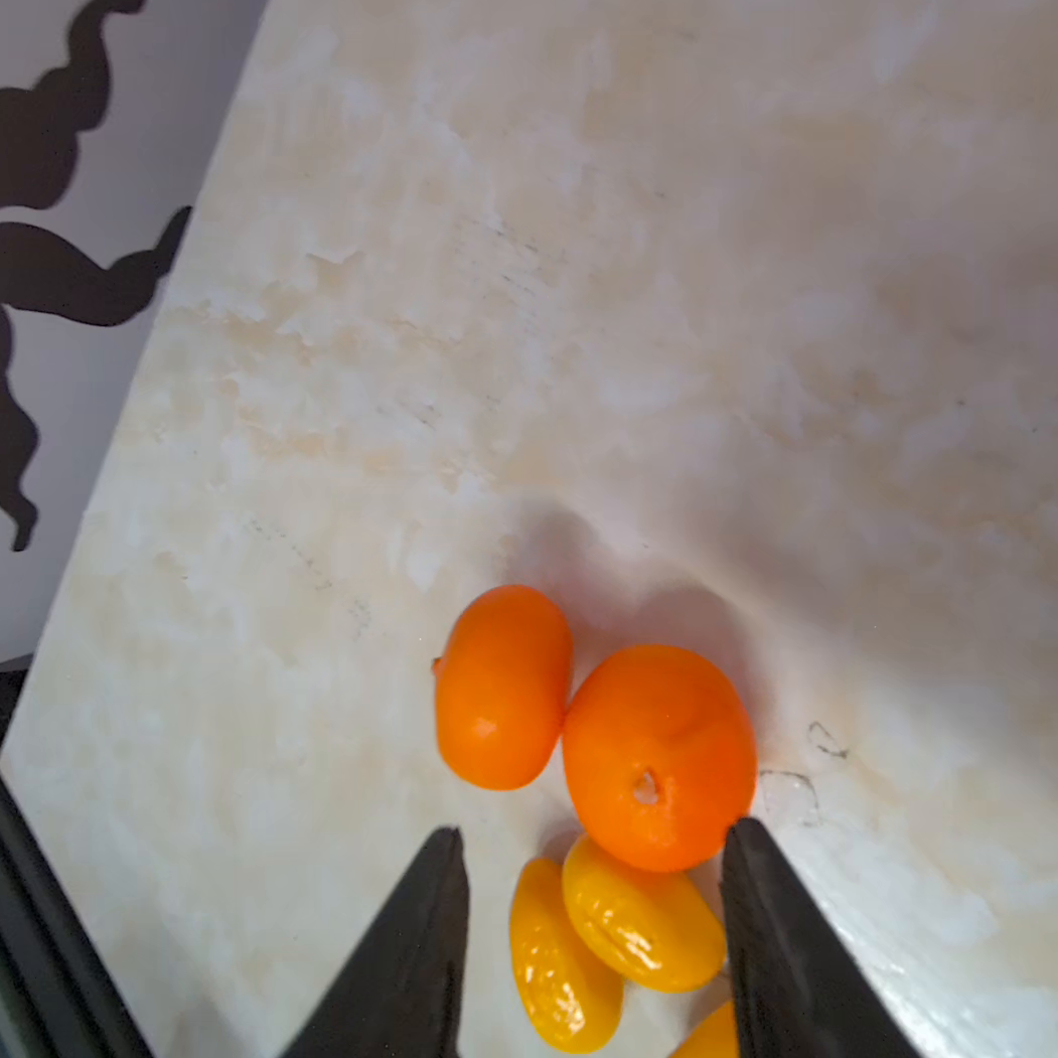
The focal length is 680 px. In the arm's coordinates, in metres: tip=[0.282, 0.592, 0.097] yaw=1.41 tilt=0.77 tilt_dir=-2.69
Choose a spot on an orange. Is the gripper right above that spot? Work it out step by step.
Orange: at (656, 743)
Where the gripper would land: (702, 773)
Offset right in the picture ≈ -0.009 m
Offset up in the picture ≈ 0.005 m
Picture right, in the arm's axes = (cos(yaw), sin(yaw)) = (cos(1.41), sin(1.41)) = (0.160, 0.987)
Picture up, in the arm's axes = (-sin(yaw), cos(yaw)) = (-0.987, 0.160)
Move = offset right × picture right + offset up × picture up = -0.009 × (0.160, 0.987) + 0.005 × (-0.987, 0.160) = (-0.006, -0.008) m
Goal = tip + move = (0.282, 0.592) + (-0.006, -0.008) = (0.276, 0.584) m
Distance to move = √((-0.006)² + (-0.008)²) = 0.010 m
Lined up (within 0.02 m)? 0.010 < 0.02, so yes
